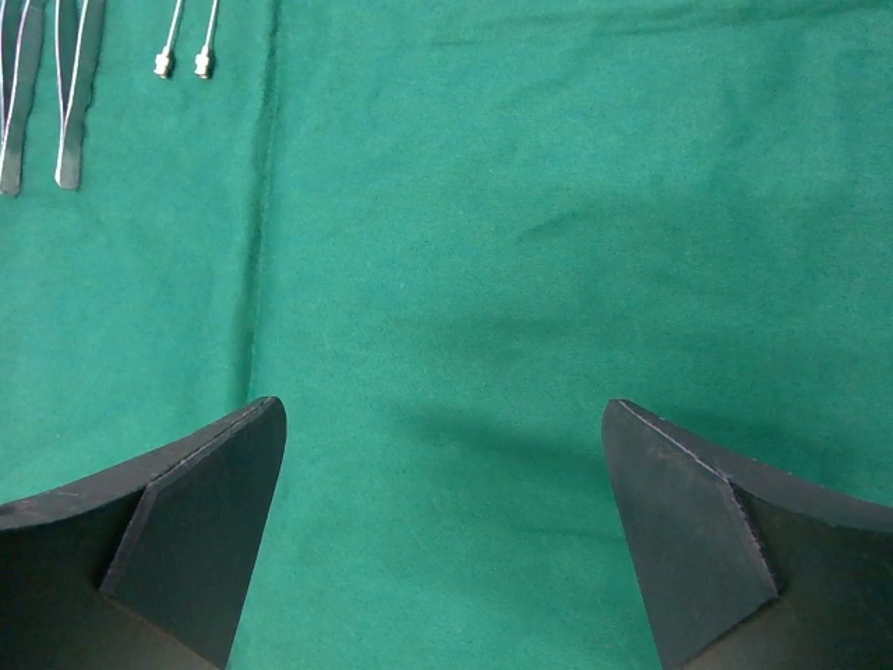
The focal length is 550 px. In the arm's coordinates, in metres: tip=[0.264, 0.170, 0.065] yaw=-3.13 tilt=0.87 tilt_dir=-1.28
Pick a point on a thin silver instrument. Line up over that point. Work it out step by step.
Thin silver instrument: at (78, 34)
Going straight down, the gripper lands at: (488, 375)
Gap right in the picture ≈ -0.200 m
Gap up in the picture ≈ 0.156 m
Picture right, in the arm's axes = (cos(yaw), sin(yaw)) = (cos(-3.13), sin(-3.13)) = (-1.000, -0.012)
Picture up, in the arm's axes = (-sin(yaw), cos(yaw)) = (0.012, -1.000)
Move = gap right × picture right + gap up × picture up = -0.200 × (-1.000, -0.012) + 0.156 × (0.012, -1.000) = (0.202, -0.154) m
Goal = tip + move = (0.264, 0.170) + (0.202, -0.154) = (0.466, 0.016) m
Length of the move = √(0.202² + (-0.154)²) = 0.254 m
Lined up before the move (within 0.02 m)? 0.254 ≥ 0.02, so no
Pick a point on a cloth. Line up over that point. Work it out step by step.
Cloth: at (451, 224)
Going straight down, the gripper lands at: (488, 375)
Gap right in the picture ≈ -0.015 m
Gap up in the picture ≈ 0.058 m
Picture right, in the arm's axes = (cos(yaw), sin(yaw)) = (cos(-3.13), sin(-3.13)) = (-1.000, -0.012)
Picture up, in the arm's axes = (-sin(yaw), cos(yaw)) = (0.012, -1.000)
Move = gap right × picture right + gap up × picture up = -0.015 × (-1.000, -0.012) + 0.058 × (0.012, -1.000) = (0.016, -0.058) m
Goal = tip + move = (0.264, 0.170) + (0.016, -0.058) = (0.280, 0.112) m
Length of the move = √(0.016² + (-0.058)²) = 0.060 m
Lined up before the move (within 0.02 m)? 0.060 ≥ 0.02, so no
